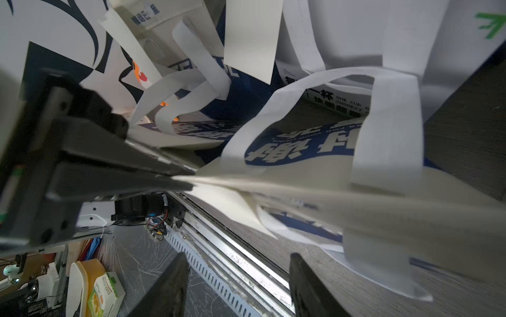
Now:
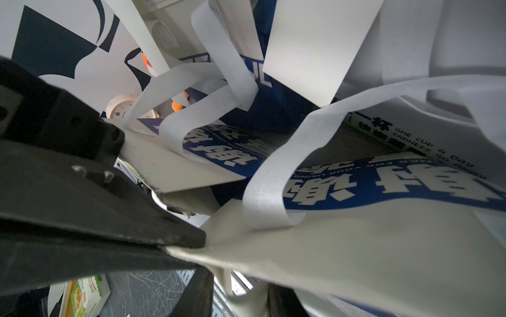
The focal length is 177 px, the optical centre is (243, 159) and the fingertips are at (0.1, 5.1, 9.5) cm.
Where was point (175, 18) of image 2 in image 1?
[160, 36]
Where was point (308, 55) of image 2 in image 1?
[254, 49]
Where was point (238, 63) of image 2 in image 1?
[212, 62]
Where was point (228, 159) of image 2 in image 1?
[213, 136]
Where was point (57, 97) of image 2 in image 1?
[91, 96]
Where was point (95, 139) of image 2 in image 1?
[112, 125]
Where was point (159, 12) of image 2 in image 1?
[148, 32]
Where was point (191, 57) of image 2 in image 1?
[177, 63]
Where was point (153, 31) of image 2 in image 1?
[144, 47]
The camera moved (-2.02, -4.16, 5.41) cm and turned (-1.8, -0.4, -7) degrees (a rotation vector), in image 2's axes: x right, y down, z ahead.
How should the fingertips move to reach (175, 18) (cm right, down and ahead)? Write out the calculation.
Same point in image 1: (160, 36)
Lens distortion: small
Corrected for the turn = (160, 36) rotated by (1.8, 0.4, 7) degrees = (176, 19)
Parallax in x = 176 − 175 = 1 px, too small to triangulate
Depth by eye ≈ 18.3 cm
Right of the camera ≈ -7.0 cm
Down from the camera ≈ -13.6 cm
Offset = (right, down, depth) − fingertips = (-7.0, -13.6, 18.3) − (0.1, 5.1, 9.5) = (-7.1, -18.7, 8.8) cm
Is that point where the fingertips would close? no
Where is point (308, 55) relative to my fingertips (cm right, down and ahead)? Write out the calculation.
Same point in image 1: (254, 49)
Lens distortion: small
Corrected for the turn = (254, 49) rotated by (1.8, 0.4, 7) degrees = (269, 43)
Parallax in x = 269 − 308 = -39 px
Pixels from centre = 269 − 243 = 26 px
Depth = (focal length × move right − pixels from centre × move ahead) ÷ parallax = (177 × (-2.02) − 26 × 5.41) ÷ (-39) = (-357.54 − 140.66) ÷ (-39) = -498.2 ÷ (-39) = 12.8 cm
Right of the camera ≈ 4.7 cm
Down from the camera ≈ -7.0 cm
Offset = (right, down, depth) − fingertips = (4.7, -7.0, 12.8) − (0.1, 5.1, 9.5) = (4.6, -12.1, 3.3) cm
Is that point where the fingertips would close? no
